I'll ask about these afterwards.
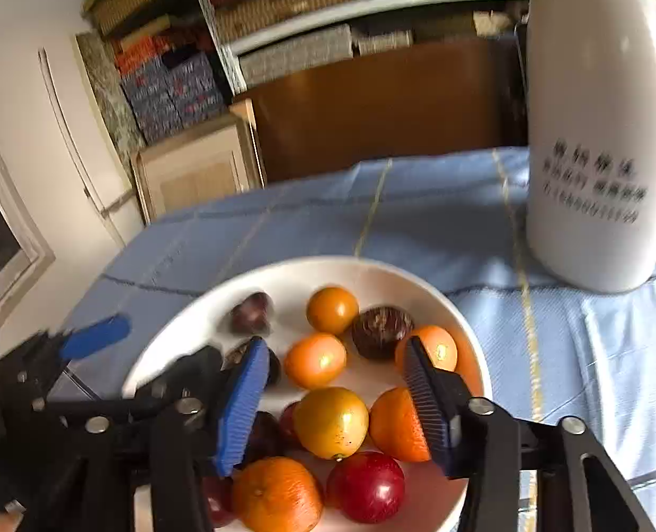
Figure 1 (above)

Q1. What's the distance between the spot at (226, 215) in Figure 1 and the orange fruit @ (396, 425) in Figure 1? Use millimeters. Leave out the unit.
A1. 436

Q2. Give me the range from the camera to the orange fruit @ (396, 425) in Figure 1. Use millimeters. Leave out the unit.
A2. 139

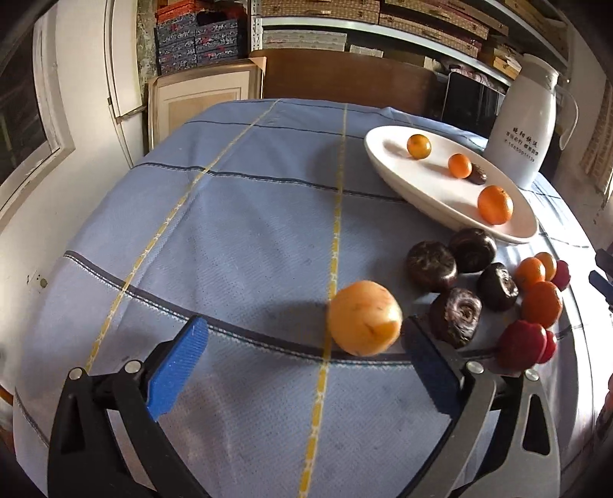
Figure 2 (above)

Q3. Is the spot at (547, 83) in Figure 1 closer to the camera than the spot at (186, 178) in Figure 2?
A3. yes

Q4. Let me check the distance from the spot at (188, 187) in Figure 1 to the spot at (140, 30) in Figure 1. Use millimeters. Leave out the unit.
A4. 802

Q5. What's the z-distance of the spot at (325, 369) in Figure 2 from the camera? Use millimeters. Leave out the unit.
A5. 124

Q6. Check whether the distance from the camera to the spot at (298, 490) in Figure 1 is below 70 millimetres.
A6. no

